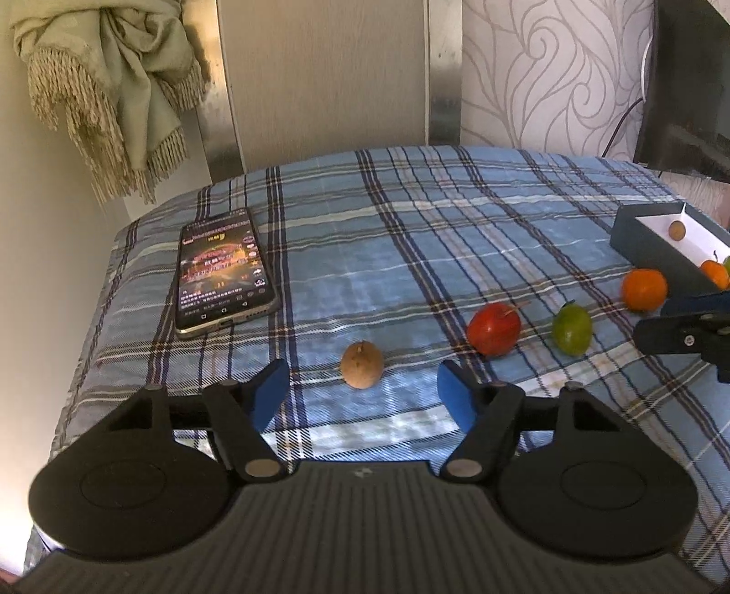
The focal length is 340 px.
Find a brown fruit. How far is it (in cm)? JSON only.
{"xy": [362, 364], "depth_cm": 16.8}
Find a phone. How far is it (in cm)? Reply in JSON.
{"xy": [222, 283], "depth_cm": 24.1}
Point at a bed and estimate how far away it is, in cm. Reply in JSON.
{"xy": [411, 238], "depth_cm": 28.7}
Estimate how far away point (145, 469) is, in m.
0.05
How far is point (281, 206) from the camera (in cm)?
34.3
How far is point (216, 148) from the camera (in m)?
0.44
